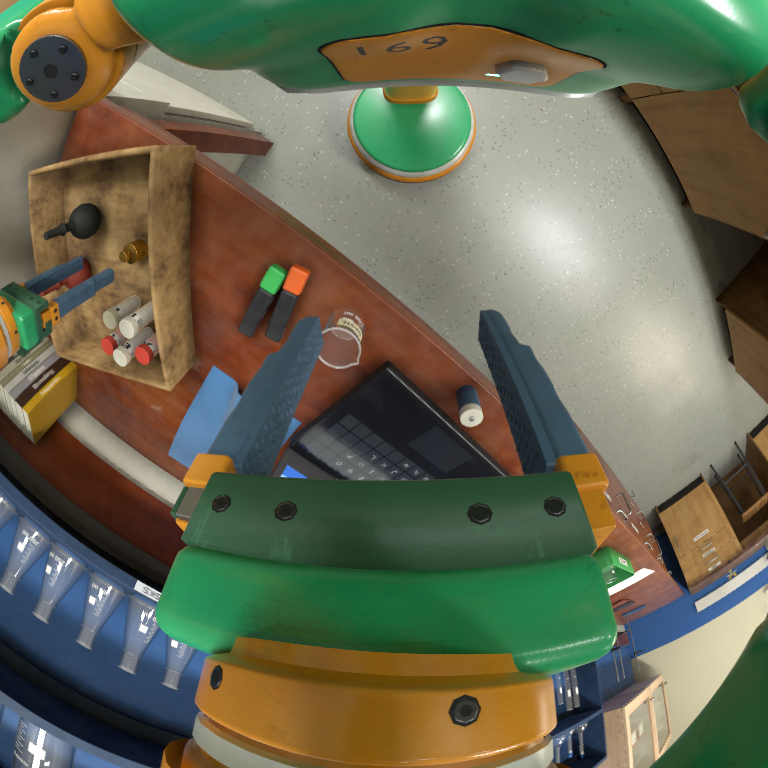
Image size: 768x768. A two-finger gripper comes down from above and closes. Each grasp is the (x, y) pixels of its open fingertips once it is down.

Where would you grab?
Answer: [[251, 288], [300, 315]]

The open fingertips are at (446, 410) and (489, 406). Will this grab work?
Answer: Yes

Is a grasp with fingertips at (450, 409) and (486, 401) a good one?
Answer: Yes

